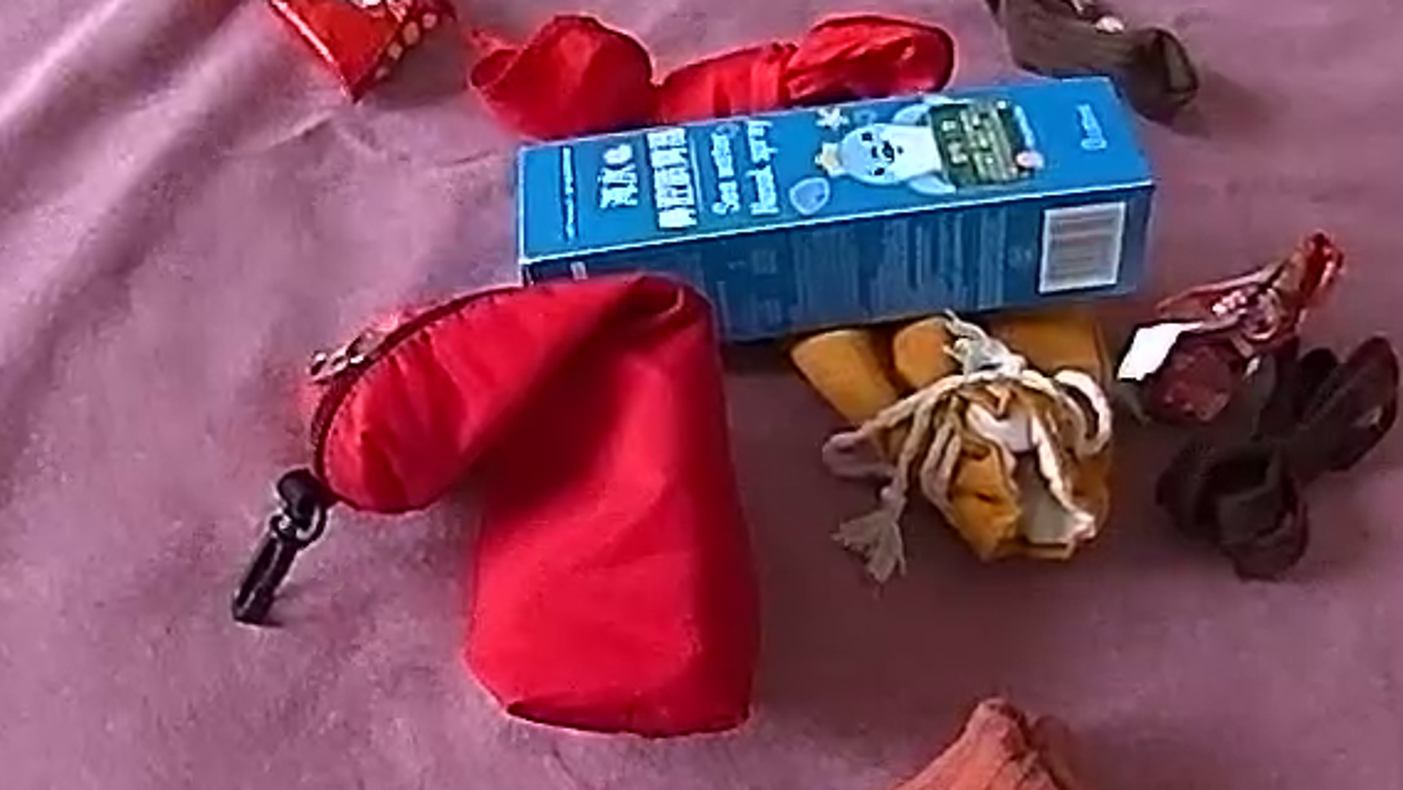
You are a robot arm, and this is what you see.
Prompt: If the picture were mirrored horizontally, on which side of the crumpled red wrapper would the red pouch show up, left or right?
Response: Right

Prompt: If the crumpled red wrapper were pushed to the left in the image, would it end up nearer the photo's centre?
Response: Yes

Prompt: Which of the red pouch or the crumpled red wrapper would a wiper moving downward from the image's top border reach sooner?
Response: The crumpled red wrapper

